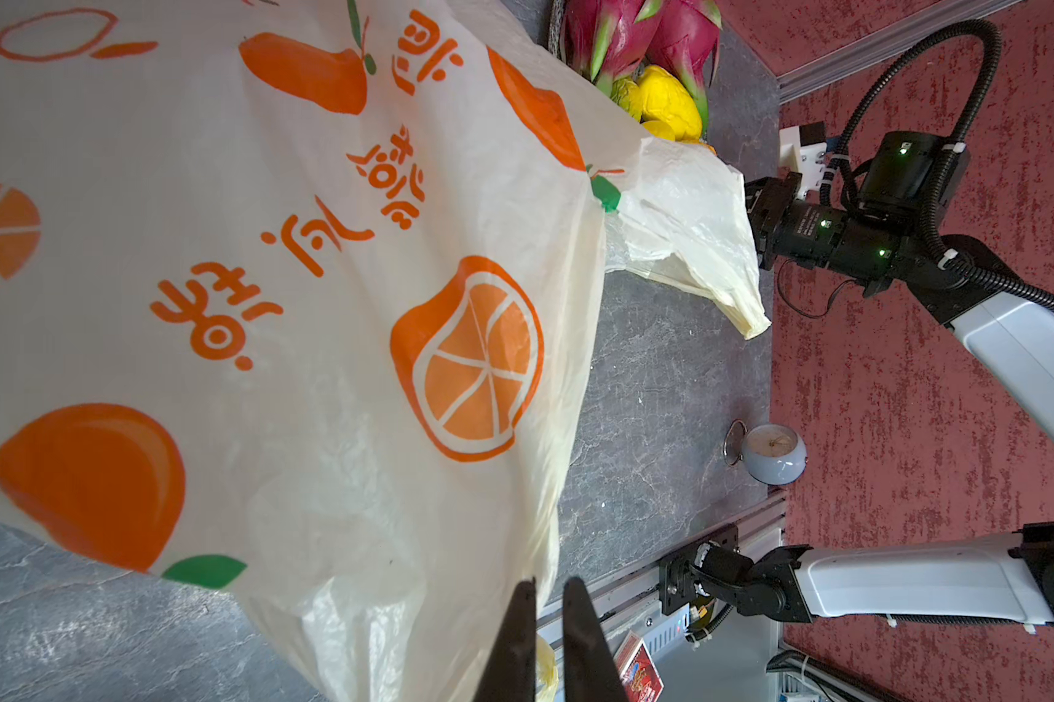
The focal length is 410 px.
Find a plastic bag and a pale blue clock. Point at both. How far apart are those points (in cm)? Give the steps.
Plastic bag: at (285, 286), depth ≈ 13.6 cm
Pale blue clock: at (769, 453), depth ≈ 61.3 cm
Gap across the image ≈ 43.9 cm
Depth gap = 61.3 - 13.6 = 47.7 cm
Straight-line distance = √(gap across the image² + depth gap²) = √(43.9² + 47.7²) = 64.8 cm
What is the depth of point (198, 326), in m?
0.127
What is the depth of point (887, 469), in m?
0.690
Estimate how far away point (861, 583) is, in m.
0.414
